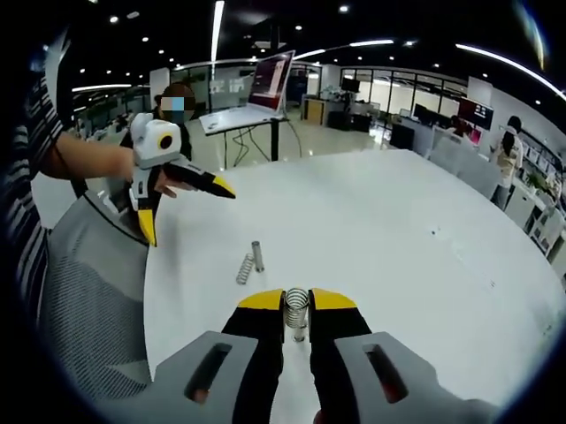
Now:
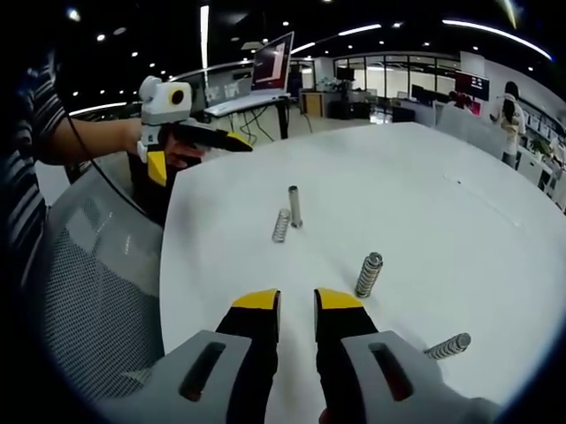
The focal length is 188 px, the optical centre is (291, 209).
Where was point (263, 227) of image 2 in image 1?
[234, 267]
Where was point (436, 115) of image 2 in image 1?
[434, 139]
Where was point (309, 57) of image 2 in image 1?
[318, 63]
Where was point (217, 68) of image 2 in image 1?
[225, 63]
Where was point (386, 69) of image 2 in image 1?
[393, 84]
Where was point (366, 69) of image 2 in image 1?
[372, 82]
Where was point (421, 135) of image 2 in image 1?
[412, 168]
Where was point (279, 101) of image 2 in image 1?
[270, 121]
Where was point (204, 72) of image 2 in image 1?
[212, 65]
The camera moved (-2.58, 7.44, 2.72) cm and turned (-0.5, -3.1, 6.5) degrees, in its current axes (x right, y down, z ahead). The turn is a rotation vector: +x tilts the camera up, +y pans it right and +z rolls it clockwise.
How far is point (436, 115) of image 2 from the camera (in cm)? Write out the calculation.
In image 1: (434, 139)
Lens distortion: too large to triangulate
Depth by eye ≈ 151.6 cm
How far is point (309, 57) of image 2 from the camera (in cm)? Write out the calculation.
In image 1: (318, 63)
Lens distortion: too large to triangulate
Depth by eye ≈ 457.6 cm
